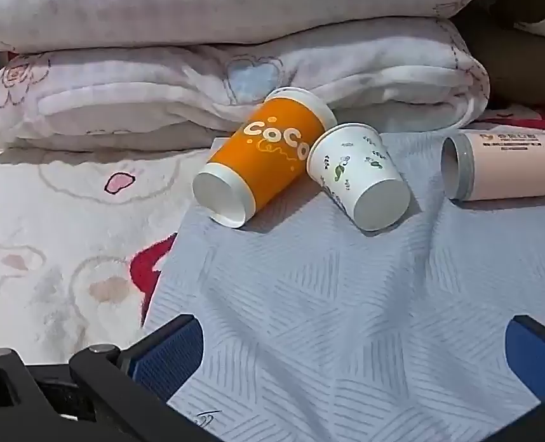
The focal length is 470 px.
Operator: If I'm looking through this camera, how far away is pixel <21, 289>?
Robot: Roughly 0.358 m.
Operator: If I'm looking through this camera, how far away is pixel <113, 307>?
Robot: Roughly 0.360 m.
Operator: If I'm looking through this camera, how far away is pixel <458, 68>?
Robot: Roughly 0.475 m.
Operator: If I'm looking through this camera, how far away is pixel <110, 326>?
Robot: Roughly 0.344 m.
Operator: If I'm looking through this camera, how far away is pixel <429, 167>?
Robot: Roughly 0.456 m.
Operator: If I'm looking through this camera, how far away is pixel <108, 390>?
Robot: Roughly 0.080 m.
